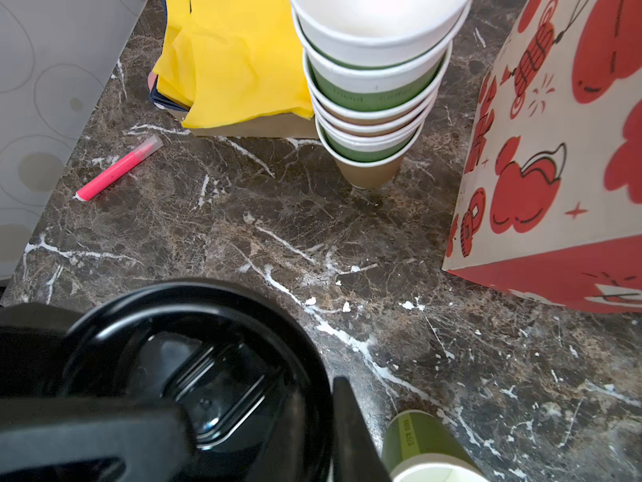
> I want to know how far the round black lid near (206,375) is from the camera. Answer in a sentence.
From where the picture was taken, the round black lid near (206,375) is about 98 millimetres away.
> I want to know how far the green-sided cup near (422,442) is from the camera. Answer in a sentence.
From where the picture was taken, the green-sided cup near (422,442) is about 184 millimetres away.
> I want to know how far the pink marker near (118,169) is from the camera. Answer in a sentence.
From where the picture was taken, the pink marker near (118,169) is about 352 millimetres away.
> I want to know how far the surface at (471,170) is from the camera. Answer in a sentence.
From where the picture was taken, the surface at (471,170) is about 248 millimetres away.
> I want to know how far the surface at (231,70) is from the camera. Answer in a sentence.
From where the picture was taken, the surface at (231,70) is about 298 millimetres away.
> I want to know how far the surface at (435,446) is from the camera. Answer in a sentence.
From where the picture was taken, the surface at (435,446) is about 177 millimetres away.
